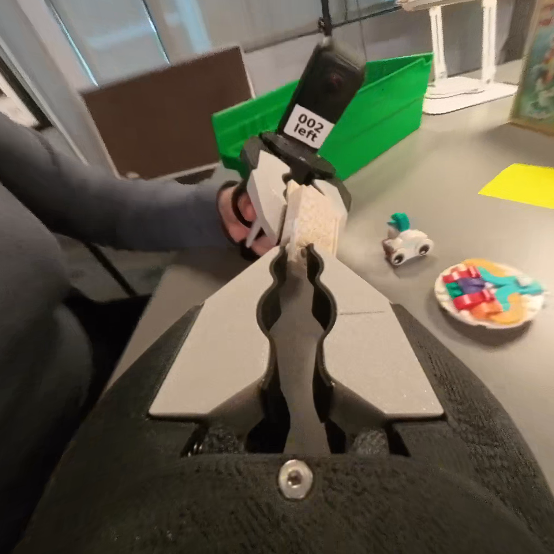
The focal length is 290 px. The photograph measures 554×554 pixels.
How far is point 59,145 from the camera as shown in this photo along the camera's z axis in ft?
9.068

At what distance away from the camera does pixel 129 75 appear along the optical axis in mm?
2727

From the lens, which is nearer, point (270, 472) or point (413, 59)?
point (270, 472)

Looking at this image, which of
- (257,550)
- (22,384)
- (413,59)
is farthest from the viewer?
(413,59)

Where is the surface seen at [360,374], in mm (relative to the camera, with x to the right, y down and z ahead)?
(21, 24, 72)

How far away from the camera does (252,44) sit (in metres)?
2.494

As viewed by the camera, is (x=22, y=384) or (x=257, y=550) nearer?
(x=257, y=550)

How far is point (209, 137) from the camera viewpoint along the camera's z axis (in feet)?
9.156

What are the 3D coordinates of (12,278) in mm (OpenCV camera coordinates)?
(-202, 1, 244)

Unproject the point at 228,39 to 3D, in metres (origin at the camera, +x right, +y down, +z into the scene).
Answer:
(-0.386, -1.991, 2.494)

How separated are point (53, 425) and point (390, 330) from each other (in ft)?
1.117

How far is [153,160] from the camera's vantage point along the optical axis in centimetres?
294.0

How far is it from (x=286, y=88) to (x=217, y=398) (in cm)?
57.7

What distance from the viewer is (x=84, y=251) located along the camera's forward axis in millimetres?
2218

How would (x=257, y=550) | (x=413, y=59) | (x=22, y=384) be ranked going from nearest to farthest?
1. (x=257, y=550)
2. (x=22, y=384)
3. (x=413, y=59)

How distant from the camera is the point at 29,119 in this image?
0.871 m

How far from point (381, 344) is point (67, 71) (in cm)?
365.3

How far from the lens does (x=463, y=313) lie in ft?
0.617

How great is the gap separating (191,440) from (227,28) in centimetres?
318.3

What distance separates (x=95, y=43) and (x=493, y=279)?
352.6cm

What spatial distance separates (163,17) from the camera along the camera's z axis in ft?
8.040

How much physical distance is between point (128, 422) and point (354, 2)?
10.378 ft
